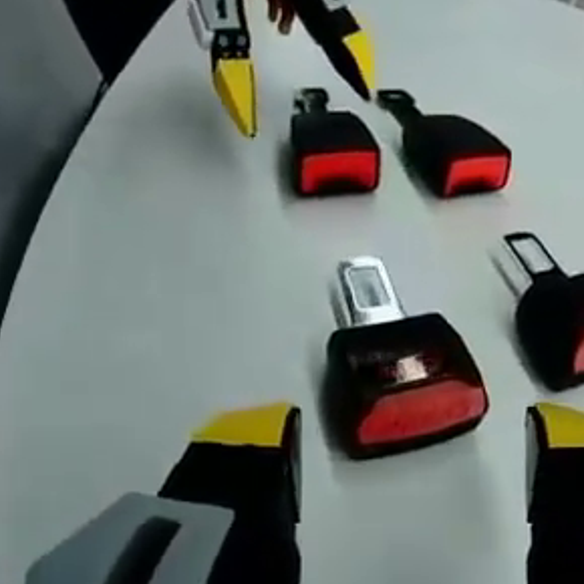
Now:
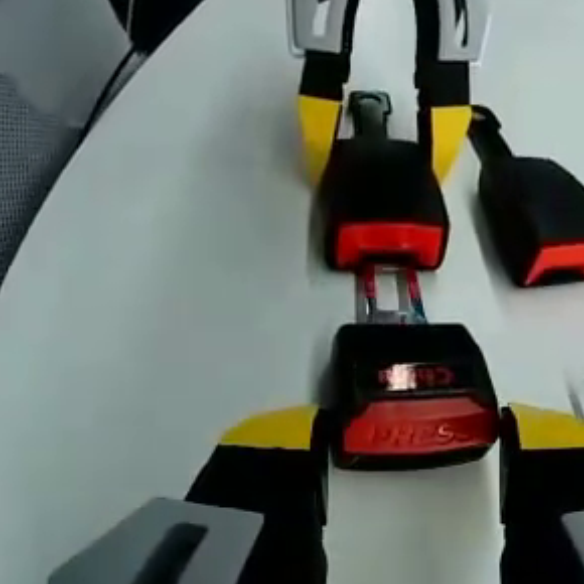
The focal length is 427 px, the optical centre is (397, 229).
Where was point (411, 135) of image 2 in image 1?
[344, 107]
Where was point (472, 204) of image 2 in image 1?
[398, 152]
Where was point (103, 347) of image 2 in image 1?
[129, 273]
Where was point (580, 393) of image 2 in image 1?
[500, 257]
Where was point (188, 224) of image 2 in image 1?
[183, 186]
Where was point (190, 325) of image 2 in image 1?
[199, 247]
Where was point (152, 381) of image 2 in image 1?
[175, 286]
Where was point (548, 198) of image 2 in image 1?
[453, 136]
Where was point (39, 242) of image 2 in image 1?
[53, 217]
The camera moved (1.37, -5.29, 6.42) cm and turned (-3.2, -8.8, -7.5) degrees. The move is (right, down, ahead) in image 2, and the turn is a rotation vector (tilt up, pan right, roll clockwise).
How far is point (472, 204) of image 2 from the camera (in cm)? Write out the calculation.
Same point in image 1: (398, 152)
Lens distortion: small
Without the rotation = (398, 152) rotated by (3.2, 8.8, 7.5) degrees = (476, 131)
Disparity in y = 131 - 204 = -73 px
Pixels from centre = 131 - 229 = -98 px
Depth = (focal length * move down - pixels from centre * move ahead) / disparity = (427 * (-5.29) - (-98) * 6.42) / (-73) = (-2258.83 - (-629.16)) / (-73) = -1629.67 / (-73) = 22.3 cm
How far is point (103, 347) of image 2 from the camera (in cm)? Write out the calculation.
Same point in image 1: (129, 273)
Lens distortion: too large to triangulate
Depth by eye ≈ 13.9 cm
